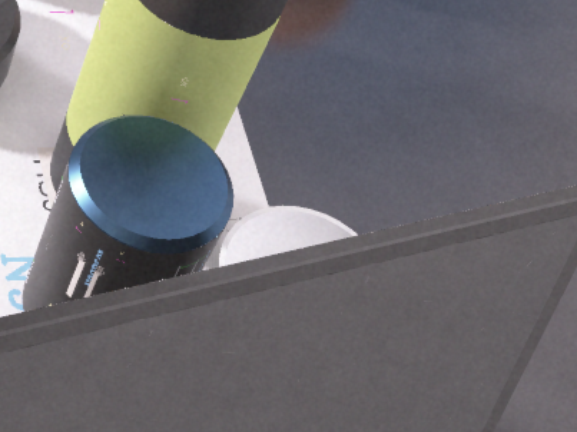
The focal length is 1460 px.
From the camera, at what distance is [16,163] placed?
0.743 m

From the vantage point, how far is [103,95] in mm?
673

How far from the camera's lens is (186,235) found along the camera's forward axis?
61.2 centimetres

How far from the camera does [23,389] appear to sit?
0.482 meters

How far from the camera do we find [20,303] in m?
0.694

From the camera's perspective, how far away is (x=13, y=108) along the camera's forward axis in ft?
2.508

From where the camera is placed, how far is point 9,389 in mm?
478

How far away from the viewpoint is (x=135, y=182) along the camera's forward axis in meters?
0.619

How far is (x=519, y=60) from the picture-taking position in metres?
0.924
